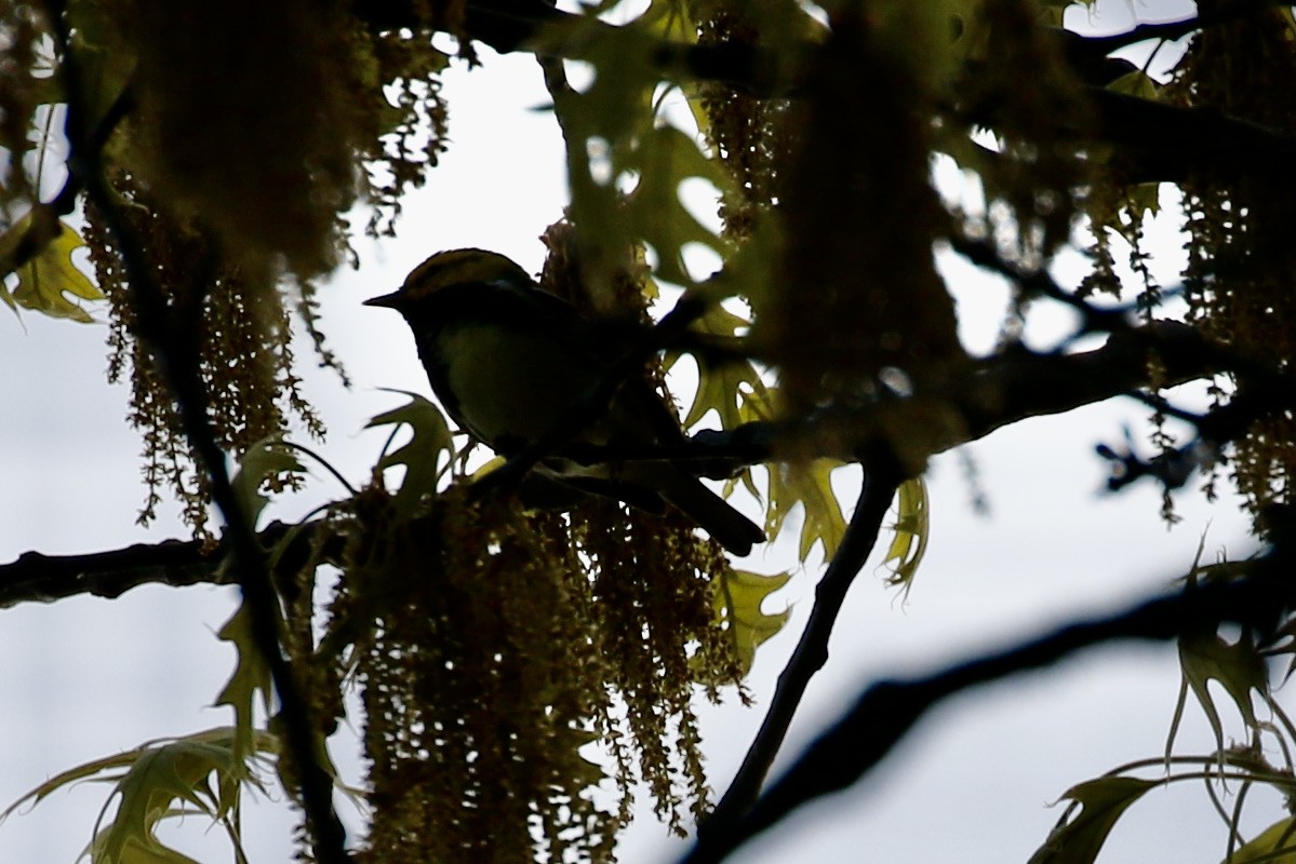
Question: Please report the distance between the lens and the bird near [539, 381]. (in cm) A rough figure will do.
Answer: The depth is 64 centimeters.

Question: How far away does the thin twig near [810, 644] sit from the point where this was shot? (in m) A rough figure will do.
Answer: Around 0.53 meters.

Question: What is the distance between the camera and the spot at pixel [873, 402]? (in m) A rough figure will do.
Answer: 0.31 meters, roughly.

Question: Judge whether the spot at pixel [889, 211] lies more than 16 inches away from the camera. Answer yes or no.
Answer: No.

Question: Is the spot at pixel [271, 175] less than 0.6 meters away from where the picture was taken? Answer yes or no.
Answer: Yes.

